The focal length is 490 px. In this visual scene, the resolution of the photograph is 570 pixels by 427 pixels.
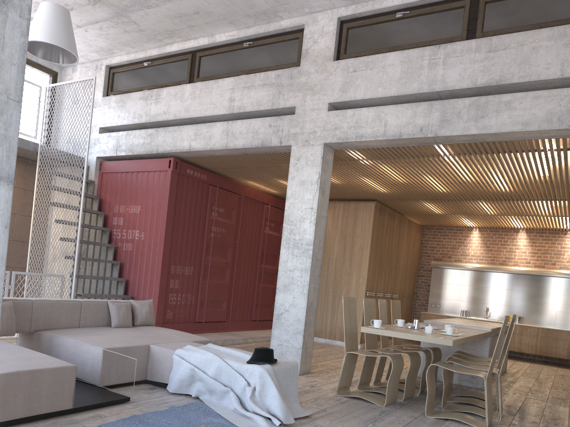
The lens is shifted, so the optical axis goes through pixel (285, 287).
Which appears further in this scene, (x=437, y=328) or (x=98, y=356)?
(x=437, y=328)

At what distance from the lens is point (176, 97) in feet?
27.1

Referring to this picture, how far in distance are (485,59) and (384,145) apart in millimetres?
1523

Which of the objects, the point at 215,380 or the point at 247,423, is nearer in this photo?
the point at 247,423

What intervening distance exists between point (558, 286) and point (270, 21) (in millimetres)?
9042

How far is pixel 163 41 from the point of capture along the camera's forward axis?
8313 mm

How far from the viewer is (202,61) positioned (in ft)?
26.7

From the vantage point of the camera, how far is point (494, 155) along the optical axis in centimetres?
657

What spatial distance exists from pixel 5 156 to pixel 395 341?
593 centimetres

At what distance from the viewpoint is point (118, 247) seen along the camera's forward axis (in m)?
9.00

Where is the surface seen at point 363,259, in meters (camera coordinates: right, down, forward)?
(1.69, -0.59, 10.56)

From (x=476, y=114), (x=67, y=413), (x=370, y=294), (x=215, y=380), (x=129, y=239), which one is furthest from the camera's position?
(x=370, y=294)

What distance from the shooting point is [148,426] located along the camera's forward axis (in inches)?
153

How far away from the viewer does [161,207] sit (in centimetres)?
848

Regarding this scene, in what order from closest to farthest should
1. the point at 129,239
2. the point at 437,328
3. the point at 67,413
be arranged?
the point at 67,413 → the point at 437,328 → the point at 129,239

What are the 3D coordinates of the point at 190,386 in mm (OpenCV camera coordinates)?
(-969, 1020, 5013)

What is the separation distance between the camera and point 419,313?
45.4 feet

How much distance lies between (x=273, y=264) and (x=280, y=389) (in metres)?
6.88

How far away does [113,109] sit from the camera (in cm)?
907

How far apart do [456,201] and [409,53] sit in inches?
173

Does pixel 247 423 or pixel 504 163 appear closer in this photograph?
pixel 247 423

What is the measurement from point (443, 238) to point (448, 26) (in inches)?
320

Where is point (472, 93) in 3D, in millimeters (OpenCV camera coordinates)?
(2284, -2359, 5951)
